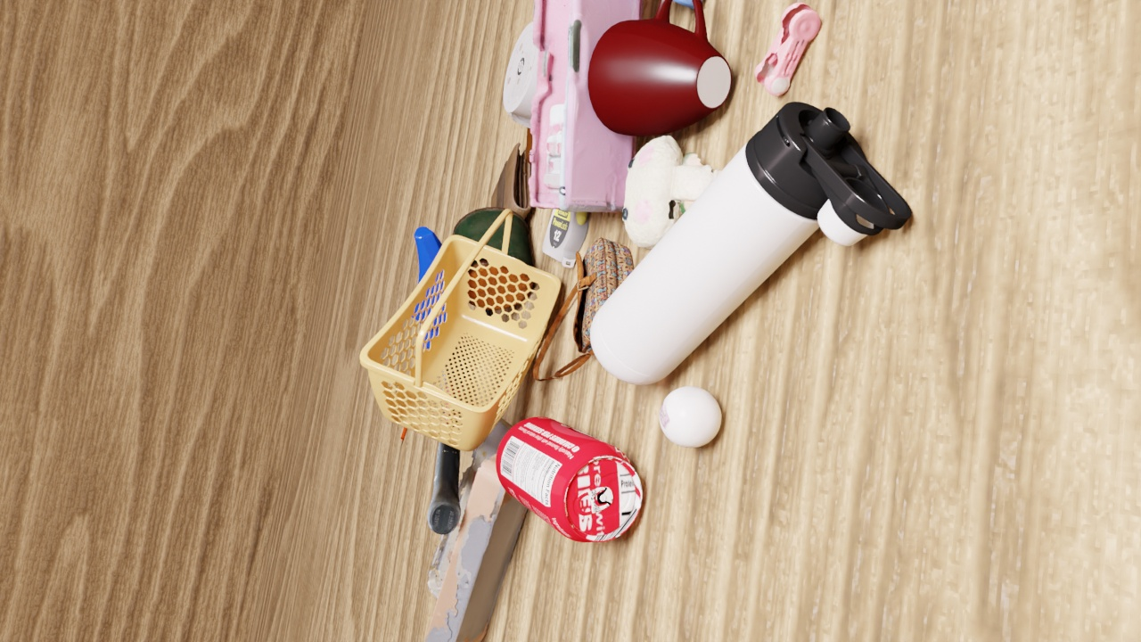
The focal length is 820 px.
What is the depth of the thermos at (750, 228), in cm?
51.0
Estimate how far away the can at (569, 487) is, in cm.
64.6
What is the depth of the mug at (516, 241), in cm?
89.9
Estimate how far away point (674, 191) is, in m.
0.599
